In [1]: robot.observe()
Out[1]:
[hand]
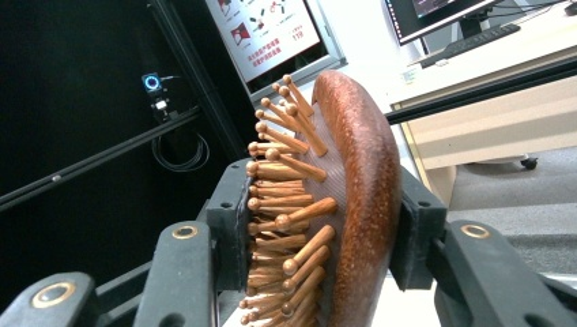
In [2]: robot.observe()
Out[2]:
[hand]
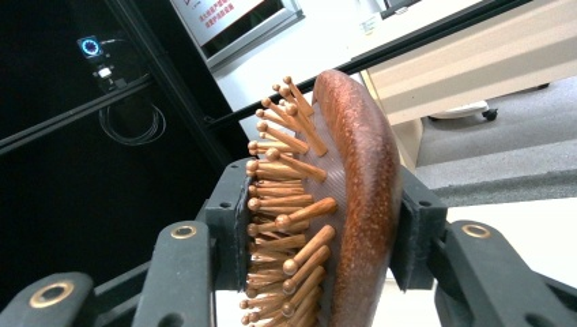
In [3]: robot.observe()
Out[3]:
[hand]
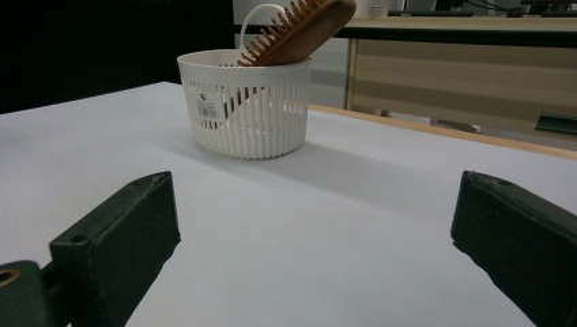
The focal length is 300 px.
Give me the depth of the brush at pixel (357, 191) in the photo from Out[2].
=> 0.07 m.
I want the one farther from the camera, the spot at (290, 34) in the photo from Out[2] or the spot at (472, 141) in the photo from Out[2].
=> The spot at (472, 141) in the photo from Out[2].
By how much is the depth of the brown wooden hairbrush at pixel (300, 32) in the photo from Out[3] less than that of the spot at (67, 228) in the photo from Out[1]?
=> 0.80 m.
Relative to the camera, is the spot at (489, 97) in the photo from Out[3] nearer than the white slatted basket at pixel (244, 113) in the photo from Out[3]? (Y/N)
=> N.
